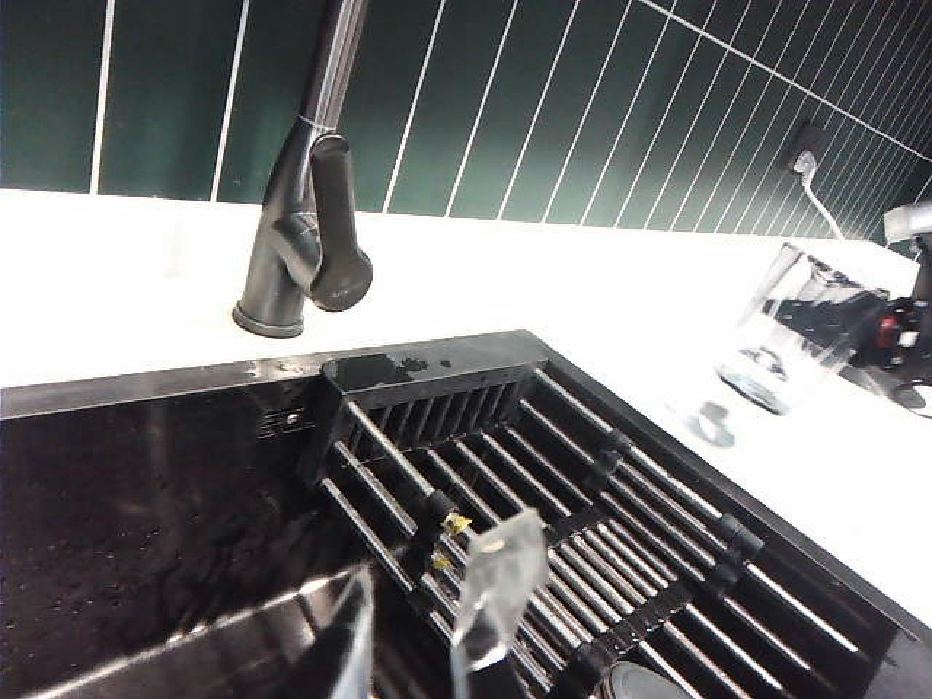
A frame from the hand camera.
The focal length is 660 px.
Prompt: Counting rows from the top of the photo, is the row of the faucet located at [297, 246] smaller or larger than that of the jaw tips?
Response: smaller

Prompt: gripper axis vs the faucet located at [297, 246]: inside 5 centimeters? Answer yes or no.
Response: no

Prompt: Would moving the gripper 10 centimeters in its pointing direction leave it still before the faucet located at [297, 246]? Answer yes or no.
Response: yes

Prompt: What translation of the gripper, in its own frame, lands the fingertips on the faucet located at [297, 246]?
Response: left 10.2 centimeters / down 5.7 centimeters / forward 31.0 centimeters

